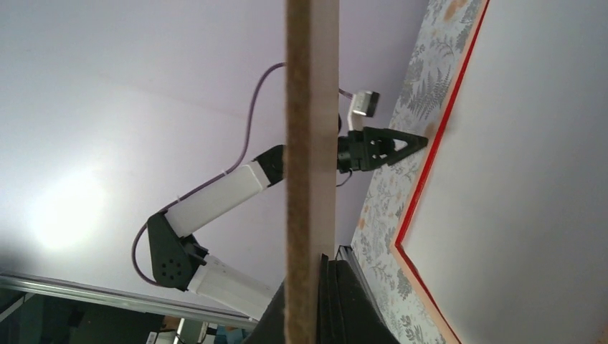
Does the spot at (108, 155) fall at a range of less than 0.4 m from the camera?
Nope
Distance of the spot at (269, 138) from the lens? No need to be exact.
Around 0.78 m
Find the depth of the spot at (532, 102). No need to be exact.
Around 0.33 m
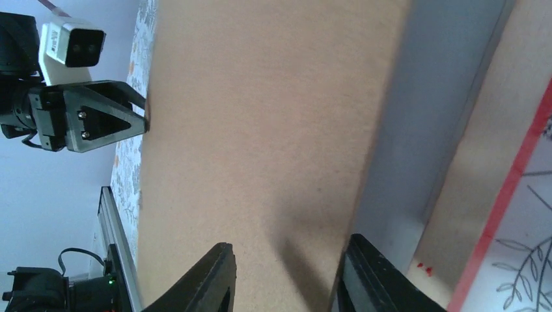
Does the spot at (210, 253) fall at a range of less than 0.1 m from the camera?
Yep
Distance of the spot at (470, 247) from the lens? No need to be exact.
Around 0.10 m
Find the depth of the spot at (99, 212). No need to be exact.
Around 0.71 m
